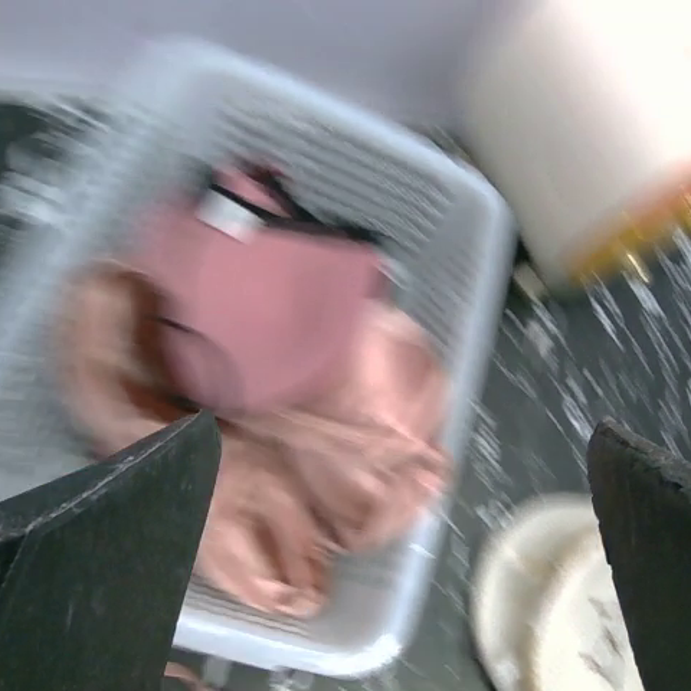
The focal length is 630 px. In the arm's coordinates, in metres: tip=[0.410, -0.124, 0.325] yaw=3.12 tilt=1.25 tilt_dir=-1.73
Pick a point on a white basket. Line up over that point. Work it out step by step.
White basket: at (209, 107)
Where the gripper would land: (248, 521)
Gap right in the image ≈ -0.055 m
Gap up in the image ≈ 0.281 m
Image right, in the arm's axes = (cos(yaw), sin(yaw)) = (cos(3.12), sin(3.12)) = (-1.000, 0.022)
Image up, in the arm's axes = (-sin(yaw), cos(yaw)) = (-0.022, -1.000)
Move = gap right × image right + gap up × image up = -0.055 × (-1.000, 0.022) + 0.281 × (-0.022, -1.000) = (0.049, -0.282) m
Target = tip + move = (0.410, -0.124) + (0.049, -0.282) = (0.459, -0.406) m
Length of the move = √(0.049² + (-0.282)²) = 0.286 m
Lined up already (within 0.02 m)? 0.286 ≥ 0.02, so no
